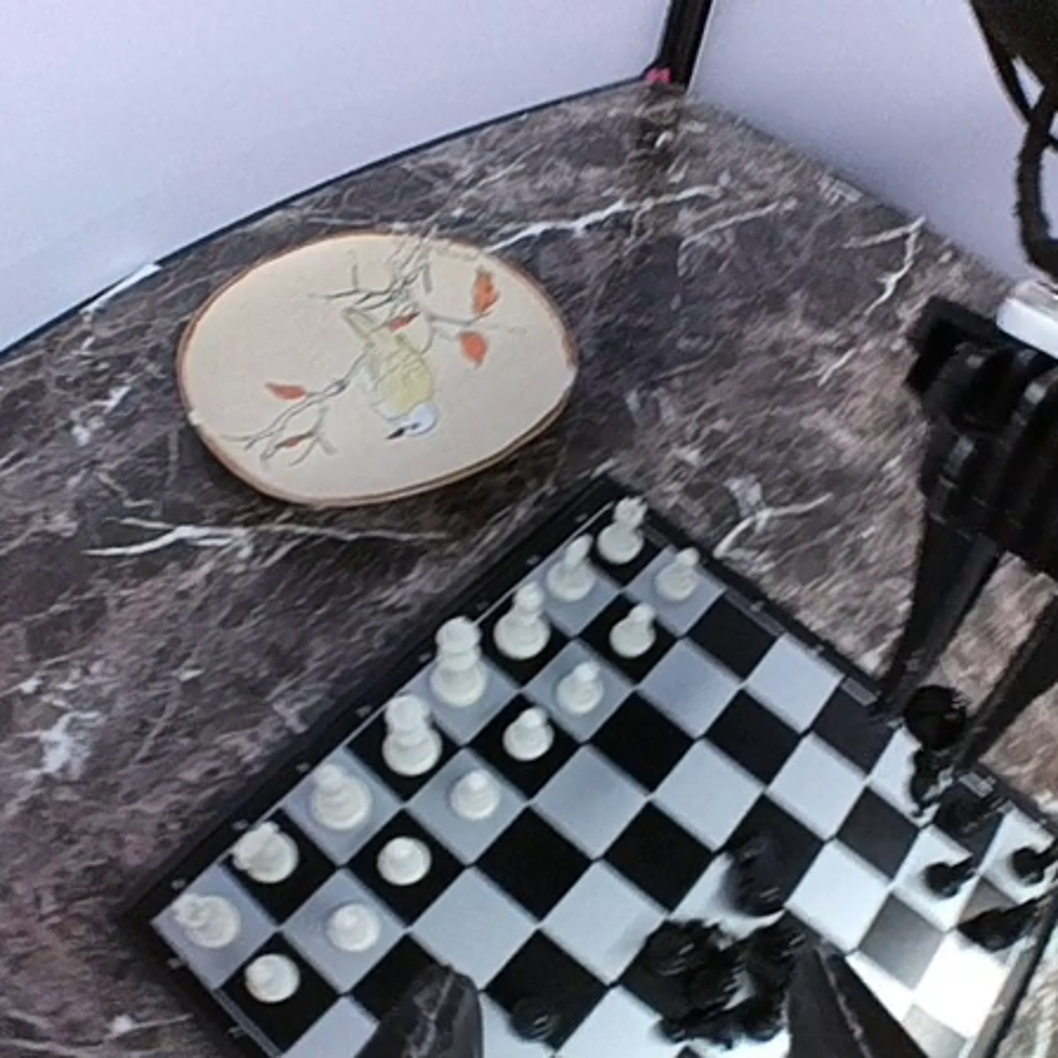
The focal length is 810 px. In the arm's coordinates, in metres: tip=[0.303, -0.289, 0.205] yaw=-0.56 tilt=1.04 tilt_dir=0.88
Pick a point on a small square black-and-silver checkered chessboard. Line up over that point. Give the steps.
Small square black-and-silver checkered chessboard: at (735, 730)
Where the gripper would land: (525, 1039)
Error right in the picture ≈ 0.078 m
Error up in the picture ≈ 0.118 m
Picture right, in the arm's axes = (cos(yaw), sin(yaw)) = (cos(-0.56), sin(-0.56)) = (0.847, -0.531)
Picture up, in the arm's axes = (-sin(yaw), cos(yaw)) = (0.531, 0.847)
Move = error right × picture right + error up × picture up = 0.078 × (0.847, -0.531) + 0.118 × (0.531, 0.847) = (0.129, 0.059) m
New position = tip + move = (0.303, -0.289) + (0.129, 0.059) = (0.432, -0.230) m
Distance to move = √(0.129² + 0.059²) = 0.142 m
Lined up before the move (within 0.02 m)? 0.142 ≥ 0.02, so no
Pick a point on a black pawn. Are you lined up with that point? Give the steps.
Black pawn: at (993, 931)
Where the gripper would land: (525, 1039)
Error right in the picture ≈ 0.179 m
Error up in the picture ≈ 0.029 m
Picture right, in the arm's axes = (cos(yaw), sin(yaw)) = (cos(-0.56), sin(-0.56)) = (0.847, -0.531)
Picture up, in the arm's axes = (-sin(yaw), cos(yaw)) = (0.531, 0.847)
Move = error right × picture right + error up × picture up = 0.179 × (0.847, -0.531) + 0.029 × (0.531, 0.847) = (0.167, -0.070) m
New position = tip + move = (0.303, -0.289) + (0.167, -0.070) = (0.470, -0.359) m
Distance to move = √(0.167² + (-0.070)²) = 0.181 m
Lined up (within 0.02 m)? 0.181 ≥ 0.02, so no
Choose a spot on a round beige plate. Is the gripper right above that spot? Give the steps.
Round beige plate: at (367, 367)
Where the gripper would land: (525, 1039)
Error right in the picture ≈ -0.095 m
Error up in the picture ≈ 0.300 m
Picture right, in the arm's axes = (cos(yaw), sin(yaw)) = (cos(-0.56), sin(-0.56)) = (0.847, -0.531)
Picture up, in the arm's axes = (-sin(yaw), cos(yaw)) = (0.531, 0.847)
Move = error right × picture right + error up × picture up = -0.095 × (0.847, -0.531) + 0.300 × (0.531, 0.847) = (0.079, 0.305) m
New position = tip + move = (0.303, -0.289) + (0.079, 0.305) = (0.382, 0.016) m
Distance to move = √(0.079² + 0.305²) = 0.315 m
Lined up (within 0.02 m)? 0.315 ≥ 0.02, so no
